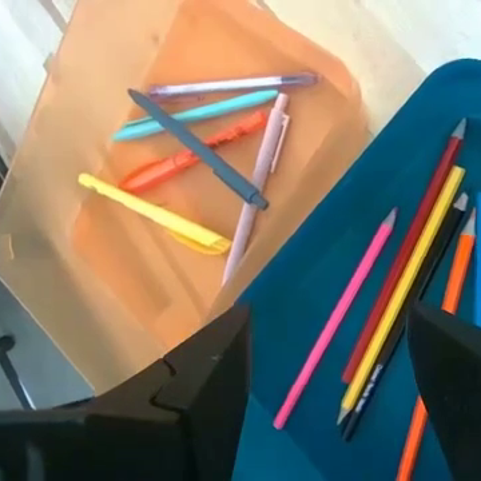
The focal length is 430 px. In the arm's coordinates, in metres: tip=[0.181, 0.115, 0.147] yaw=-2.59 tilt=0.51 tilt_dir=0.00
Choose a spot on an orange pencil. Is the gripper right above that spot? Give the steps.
Orange pencil: at (466, 235)
Where the gripper would land: (421, 250)
Gap right in the picture: about 0.024 m
Gap up in the picture: about 0.009 m
Picture right, in the arm's axes = (cos(yaw), sin(yaw)) = (cos(-2.59), sin(-2.59)) = (-0.852, -0.524)
Picture up, in the arm's axes = (-sin(yaw), cos(yaw)) = (0.524, -0.852)
Move = gap right * picture right + gap up * picture up = 0.024 * (-0.852, -0.524) + 0.009 * (0.524, -0.852) = (-0.016, -0.020) m
Target = tip + move = (0.181, 0.115) + (-0.016, -0.020) = (0.165, 0.095) m
Distance to move = sqrt((-0.016)^2 + (-0.020)^2) = 0.026 m
Lined up (within 0.02 m)? 0.026 >= 0.02, so no
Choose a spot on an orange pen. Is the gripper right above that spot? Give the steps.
Orange pen: at (158, 171)
Where the gripper would land: (421, 250)
Gap right in the picture: about -0.191 m
Gap up in the picture: about 0.049 m
Picture right, in the arm's axes = (cos(yaw), sin(yaw)) = (cos(-2.59), sin(-2.59)) = (-0.852, -0.524)
Picture up, in the arm's axes = (-sin(yaw), cos(yaw)) = (0.524, -0.852)
Move = gap right * picture right + gap up * picture up = -0.191 * (-0.852, -0.524) + 0.049 * (0.524, -0.852) = (0.188, 0.058) m
Target = tip + move = (0.181, 0.115) + (0.188, 0.058) = (0.369, 0.173) m
Distance to move = sqrt(0.188^2 + 0.058^2) = 0.197 m
Lined up (within 0.02 m)? 0.197 >= 0.02, so no
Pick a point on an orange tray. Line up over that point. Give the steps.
Orange tray: at (116, 287)
Where the gripper would land: (421, 250)
Gap right in the picture: about -0.244 m
Gap up in the picture: about -0.045 m
Picture right, in the arm's axes = (cos(yaw), sin(yaw)) = (cos(-2.59), sin(-2.59)) = (-0.852, -0.524)
Picture up, in the arm's axes = (-sin(yaw), cos(yaw)) = (0.524, -0.852)
Move = gap right * picture right + gap up * picture up = -0.244 * (-0.852, -0.524) + (-0.045) * (0.524, -0.852) = (0.184, 0.166) m
Target = tip + move = (0.181, 0.115) + (0.184, 0.166) = (0.365, 0.281) m
Distance to move = sqrt(0.184^2 + 0.166^2) = 0.248 m
Already lined up (within 0.02 m)? 0.248 >= 0.02, so no
